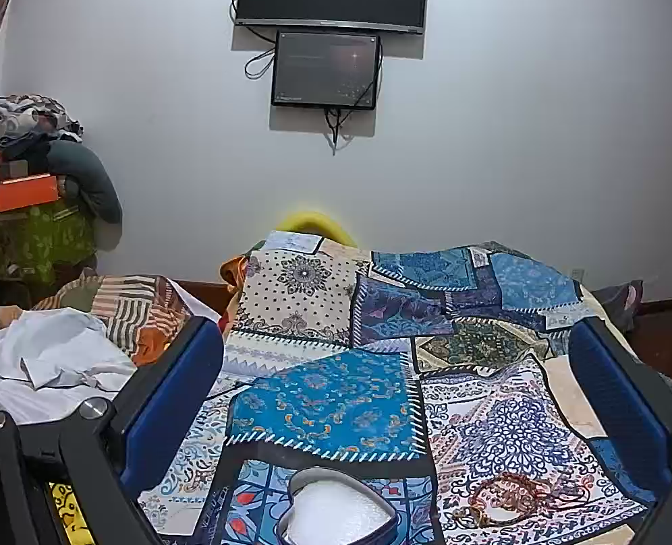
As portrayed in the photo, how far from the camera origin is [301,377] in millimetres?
527

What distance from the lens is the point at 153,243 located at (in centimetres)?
171.5

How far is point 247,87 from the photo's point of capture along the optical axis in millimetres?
1487

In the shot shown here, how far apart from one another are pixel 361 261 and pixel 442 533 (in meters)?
0.69

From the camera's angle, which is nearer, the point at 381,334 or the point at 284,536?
the point at 284,536

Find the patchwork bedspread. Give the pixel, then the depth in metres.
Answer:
(326, 403), 0.493 metres

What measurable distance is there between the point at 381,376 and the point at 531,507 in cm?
30.1

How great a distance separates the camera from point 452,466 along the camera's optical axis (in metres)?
0.37

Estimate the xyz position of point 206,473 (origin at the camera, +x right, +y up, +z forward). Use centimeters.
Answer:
(-14.2, -21.7, 39.0)

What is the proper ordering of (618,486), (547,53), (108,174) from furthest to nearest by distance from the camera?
(108,174), (547,53), (618,486)

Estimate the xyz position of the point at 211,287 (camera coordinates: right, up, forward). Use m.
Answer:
(-0.342, -0.048, 1.106)

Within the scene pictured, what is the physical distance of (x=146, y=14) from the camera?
4.492ft

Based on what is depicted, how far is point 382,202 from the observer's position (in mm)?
1643

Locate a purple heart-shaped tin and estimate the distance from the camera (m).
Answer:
(336, 519), 0.313 m

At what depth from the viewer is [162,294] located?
109.7cm

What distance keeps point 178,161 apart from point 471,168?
47.67 inches

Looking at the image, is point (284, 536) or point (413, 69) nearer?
point (284, 536)

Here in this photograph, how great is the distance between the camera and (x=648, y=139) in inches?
58.98

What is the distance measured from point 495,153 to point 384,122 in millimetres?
478
